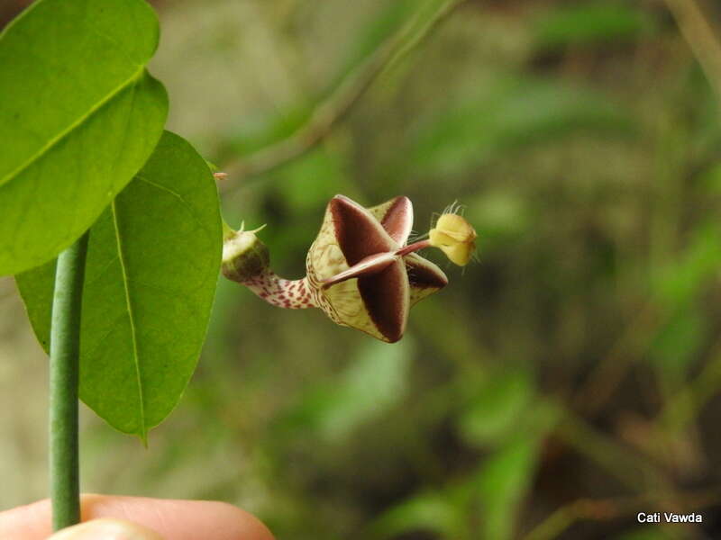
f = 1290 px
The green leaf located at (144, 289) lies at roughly 18.7 cm from the camera.
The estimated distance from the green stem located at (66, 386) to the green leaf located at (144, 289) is 2.5 cm.
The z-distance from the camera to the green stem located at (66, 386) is 16.6 cm.
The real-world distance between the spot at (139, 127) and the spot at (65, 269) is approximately 2.1 cm.
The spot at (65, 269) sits 16.7 cm from the camera.
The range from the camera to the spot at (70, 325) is 16.6 cm.
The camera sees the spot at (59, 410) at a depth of 16.6 cm.
